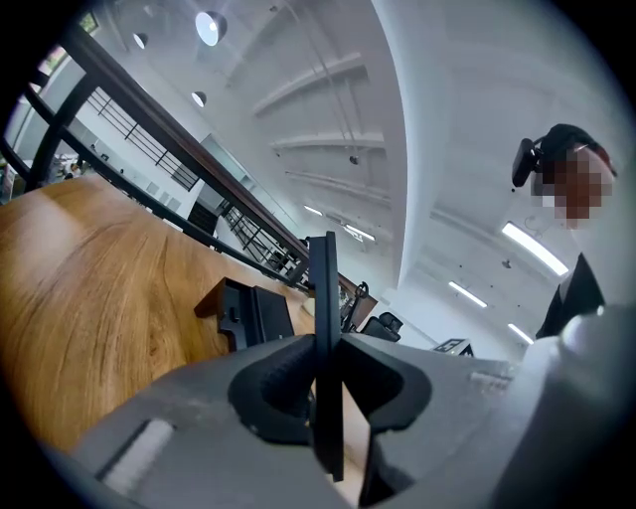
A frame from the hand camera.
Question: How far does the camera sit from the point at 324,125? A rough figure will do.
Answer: roughly 2.74 meters

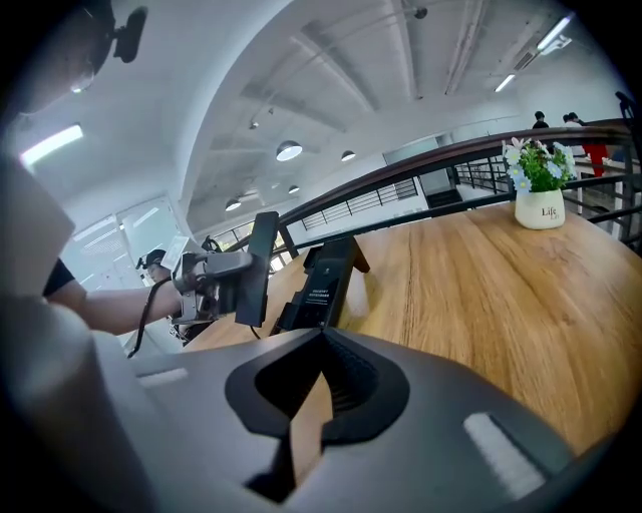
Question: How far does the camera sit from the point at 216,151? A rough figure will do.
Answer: roughly 2.67 meters

